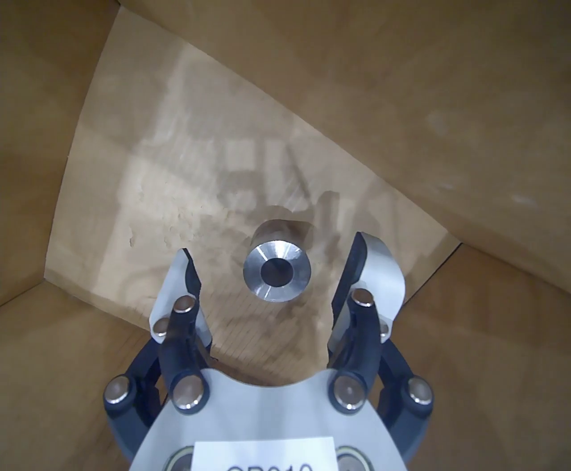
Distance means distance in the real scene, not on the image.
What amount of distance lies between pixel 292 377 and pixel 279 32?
261 mm

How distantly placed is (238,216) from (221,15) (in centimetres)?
11.1

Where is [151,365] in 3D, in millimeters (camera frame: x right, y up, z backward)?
(-45, -47, -77)

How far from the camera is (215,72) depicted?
12.9 cm

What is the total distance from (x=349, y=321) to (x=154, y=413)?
0.239 feet

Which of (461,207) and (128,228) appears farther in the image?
(128,228)

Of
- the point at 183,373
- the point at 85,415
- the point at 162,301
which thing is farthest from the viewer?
the point at 85,415

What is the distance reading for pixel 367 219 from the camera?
0.16 m

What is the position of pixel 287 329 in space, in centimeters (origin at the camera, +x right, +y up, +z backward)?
(1.0, -8.6, -19.7)

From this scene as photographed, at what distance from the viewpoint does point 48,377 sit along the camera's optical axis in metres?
0.13

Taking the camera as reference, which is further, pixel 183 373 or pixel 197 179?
pixel 197 179

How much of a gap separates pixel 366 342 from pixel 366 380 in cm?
1.1

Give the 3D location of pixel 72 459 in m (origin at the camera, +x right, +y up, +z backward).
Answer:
(-0.113, -0.125, -0.105)

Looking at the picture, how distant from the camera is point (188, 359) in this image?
6.4 cm

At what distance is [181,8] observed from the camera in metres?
0.09

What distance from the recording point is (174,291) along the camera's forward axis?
0.300ft

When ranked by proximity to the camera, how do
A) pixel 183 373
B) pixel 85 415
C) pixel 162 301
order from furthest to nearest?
pixel 85 415 → pixel 162 301 → pixel 183 373

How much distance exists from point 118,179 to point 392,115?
173mm

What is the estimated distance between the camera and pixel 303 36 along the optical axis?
66 millimetres

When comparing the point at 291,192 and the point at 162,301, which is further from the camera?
the point at 291,192

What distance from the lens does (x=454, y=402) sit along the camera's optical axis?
123 millimetres

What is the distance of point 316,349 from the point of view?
20.4cm

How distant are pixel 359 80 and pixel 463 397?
0.18 metres
